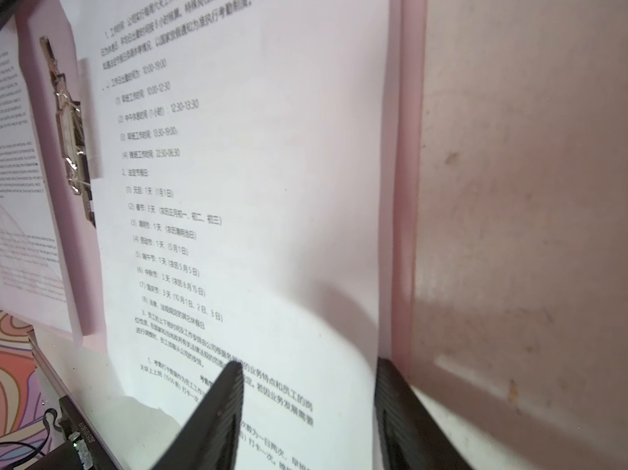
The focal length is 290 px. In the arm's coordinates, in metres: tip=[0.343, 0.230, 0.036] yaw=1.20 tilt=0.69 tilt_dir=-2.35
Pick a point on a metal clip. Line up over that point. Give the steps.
Metal clip: pixel (70, 124)
Going straight down, the gripper lands at: (326, 351)
Offset right in the image: about -0.205 m
Offset up in the image: about 0.083 m
Image right, in the arm's axes = (cos(yaw), sin(yaw)) = (cos(1.20), sin(1.20)) = (0.362, 0.932)
Image up, in the arm's axes = (-sin(yaw), cos(yaw)) = (-0.932, 0.362)
Move = offset right * image right + offset up * image up = -0.205 * (0.362, 0.932) + 0.083 * (-0.932, 0.362) = (-0.152, -0.161) m
New position = tip + move = (0.343, 0.230) + (-0.152, -0.161) = (0.191, 0.069) m
Distance to move = sqrt((-0.152)^2 + (-0.161)^2) = 0.221 m
Lined up before moving (within 0.02 m)? 0.221 >= 0.02, so no
